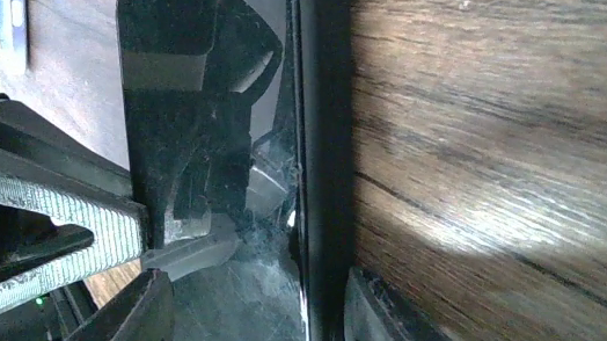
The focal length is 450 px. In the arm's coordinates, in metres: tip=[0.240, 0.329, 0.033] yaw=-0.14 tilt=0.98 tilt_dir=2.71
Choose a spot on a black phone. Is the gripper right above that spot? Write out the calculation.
Black phone: at (234, 28)
Where the gripper would land: (272, 291)
Offset right in the image ≈ -0.012 m
Offset up in the image ≈ 0.056 m
Image right, in the arm's axes = (cos(yaw), sin(yaw)) = (cos(-0.14), sin(-0.14)) = (0.990, -0.140)
Image up, in the arm's axes = (-sin(yaw), cos(yaw)) = (0.140, 0.990)
Move = offset right × image right + offset up × image up = -0.012 × (0.990, -0.140) + 0.056 × (0.140, 0.990) = (-0.004, 0.057) m
Goal = tip + move = (0.240, 0.329) + (-0.004, 0.057) = (0.236, 0.386) m
Length of the move = √((-0.004)² + 0.057²) = 0.057 m
Lined up (within 0.02 m)? 0.057 ≥ 0.02, so no
